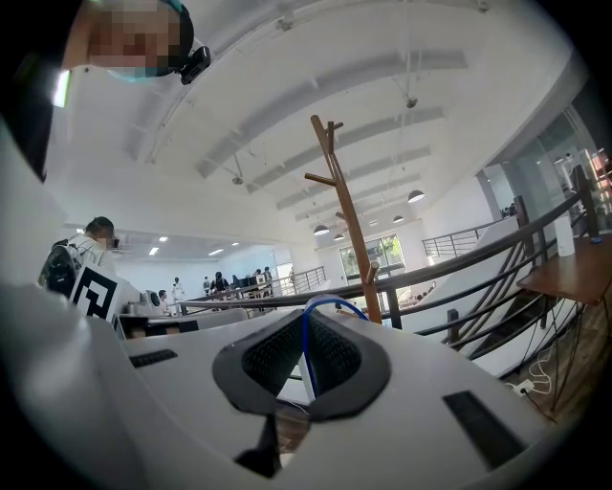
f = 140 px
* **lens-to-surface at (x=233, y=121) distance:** 186 cm
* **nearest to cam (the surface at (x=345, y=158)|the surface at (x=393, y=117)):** The surface at (x=393, y=117)
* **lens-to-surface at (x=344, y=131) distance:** 274 cm
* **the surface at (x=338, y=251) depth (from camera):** 672 cm
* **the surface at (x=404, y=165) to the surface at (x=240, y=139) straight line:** 470 cm
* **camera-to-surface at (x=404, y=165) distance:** 382 cm
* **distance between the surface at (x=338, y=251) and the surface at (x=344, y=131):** 499 cm
